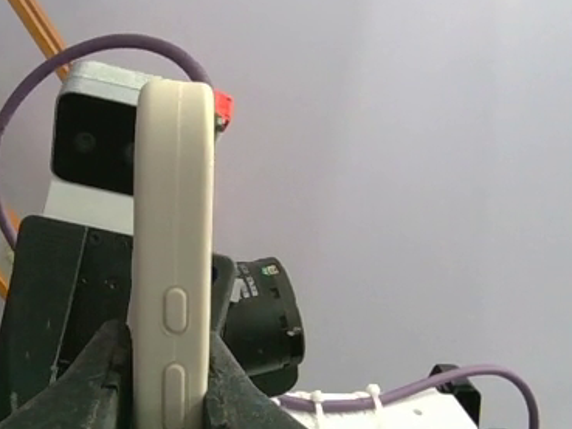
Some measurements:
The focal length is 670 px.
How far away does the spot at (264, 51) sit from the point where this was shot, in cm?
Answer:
75.1 cm.
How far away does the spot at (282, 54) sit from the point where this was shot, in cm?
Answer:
75.2 cm.
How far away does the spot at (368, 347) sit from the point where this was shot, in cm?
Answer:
78.2 cm.
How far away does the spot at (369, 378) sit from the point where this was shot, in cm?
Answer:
78.4 cm.
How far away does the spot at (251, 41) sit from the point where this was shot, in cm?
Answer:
75.0 cm.
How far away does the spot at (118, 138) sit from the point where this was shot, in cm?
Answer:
24.0 cm.
